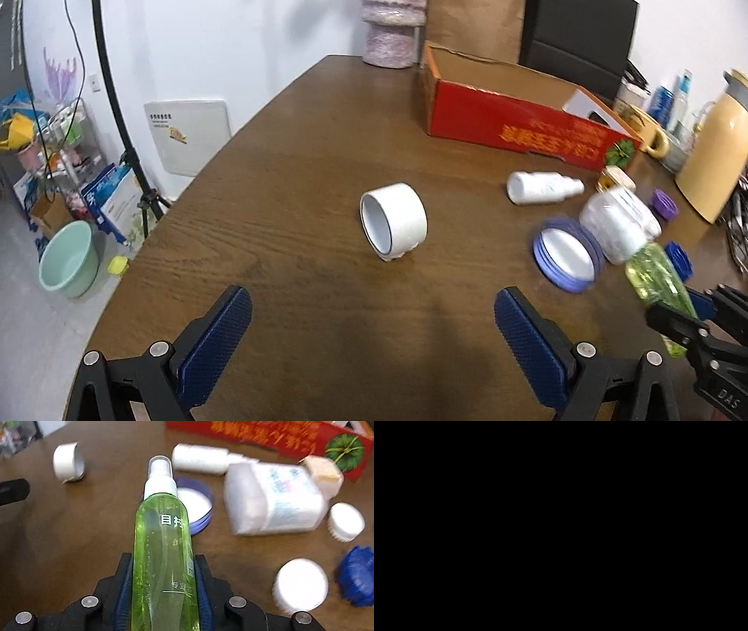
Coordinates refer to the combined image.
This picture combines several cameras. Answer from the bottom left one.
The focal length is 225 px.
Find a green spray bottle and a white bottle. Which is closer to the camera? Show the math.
Green spray bottle: at (162, 545), depth ≈ 10.5 cm
White bottle: at (200, 460), depth ≈ 24.1 cm
Depths: 10.5 < 24.1
Closer to the camera: green spray bottle
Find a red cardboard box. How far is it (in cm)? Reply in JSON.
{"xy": [262, 424], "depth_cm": 26.9}
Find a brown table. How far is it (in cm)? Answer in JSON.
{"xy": [79, 574], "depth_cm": 16.6}
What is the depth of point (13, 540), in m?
0.195
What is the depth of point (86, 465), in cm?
29.3
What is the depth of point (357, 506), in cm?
19.5
